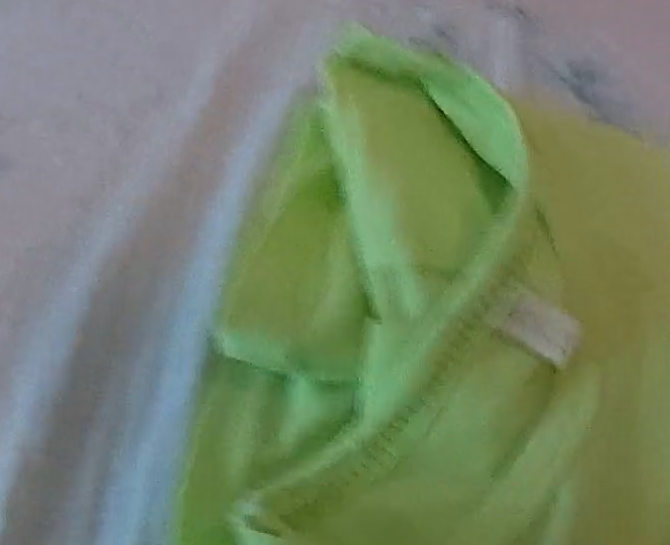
Query: Is pixel column 440, row 391 more than 70 mm from where the picture was taken? Reply YES or NO.
Result: YES
Query: the depth at pixel column 297, row 347?
Result: 154 mm
Query: Estimate the camera's range to pixel column 89, row 312.
Result: 189 mm
Query: What's the distance to pixel column 613, row 515 from the camera position?
Result: 132 mm
Query: Is the camera more than 140 mm away from pixel column 176, row 157? Reply YES or NO.
Result: YES
Query: As seen in the photo, which lies farther from the camera: pixel column 120, row 121 or pixel column 358, row 520?
Result: pixel column 120, row 121
